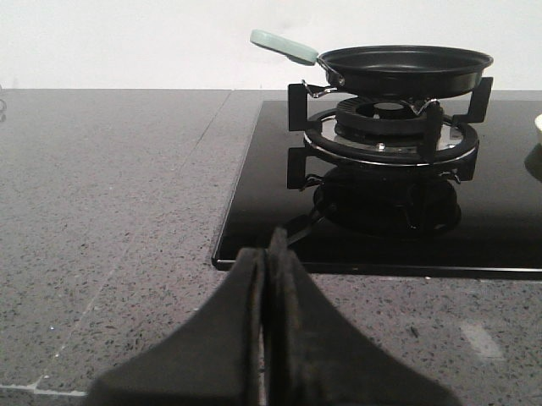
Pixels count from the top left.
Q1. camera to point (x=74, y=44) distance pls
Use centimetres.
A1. It's roughly 69.9 centimetres from the lens.

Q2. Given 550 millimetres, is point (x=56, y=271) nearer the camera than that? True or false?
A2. true

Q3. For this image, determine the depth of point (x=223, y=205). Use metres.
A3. It's 0.331 metres away.

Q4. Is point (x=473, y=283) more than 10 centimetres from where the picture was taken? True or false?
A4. true

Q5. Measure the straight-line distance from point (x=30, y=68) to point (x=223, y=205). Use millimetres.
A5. Approximately 583 millimetres.

